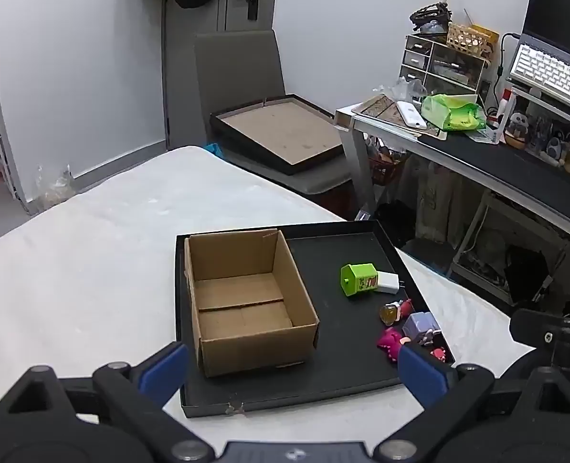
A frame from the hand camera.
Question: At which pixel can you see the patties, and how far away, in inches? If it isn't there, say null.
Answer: null

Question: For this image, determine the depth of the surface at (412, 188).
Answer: ~43.3 in.

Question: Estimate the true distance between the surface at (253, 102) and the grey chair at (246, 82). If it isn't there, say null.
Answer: ~3.0 in.

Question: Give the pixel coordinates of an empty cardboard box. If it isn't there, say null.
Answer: (246, 296)

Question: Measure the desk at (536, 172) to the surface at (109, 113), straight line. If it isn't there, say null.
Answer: ~68.0 in.

